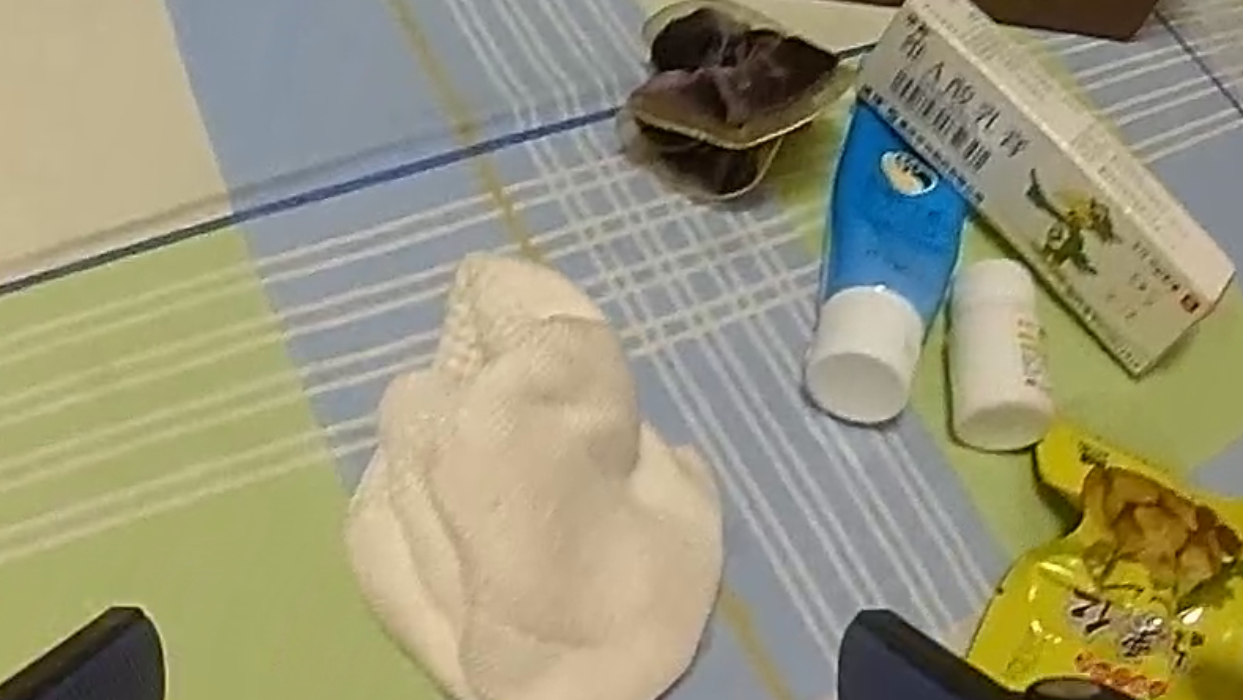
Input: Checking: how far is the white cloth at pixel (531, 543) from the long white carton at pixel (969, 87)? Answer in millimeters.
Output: roughly 196 mm
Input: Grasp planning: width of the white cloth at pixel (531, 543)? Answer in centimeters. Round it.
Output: Probably around 9 cm.
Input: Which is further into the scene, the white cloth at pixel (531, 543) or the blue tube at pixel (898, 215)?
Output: The blue tube, I'd say.
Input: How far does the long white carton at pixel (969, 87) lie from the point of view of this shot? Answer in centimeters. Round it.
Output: That's 32 cm.
